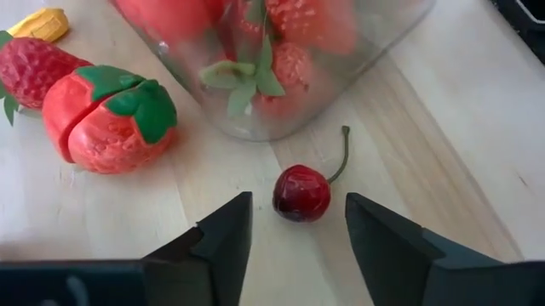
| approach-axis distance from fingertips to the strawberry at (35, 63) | 1.0 in. |
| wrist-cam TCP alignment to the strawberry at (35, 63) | Left: 4.4 in; up: 2.1 in. |
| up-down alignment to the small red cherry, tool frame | Up: 0.2 in. |
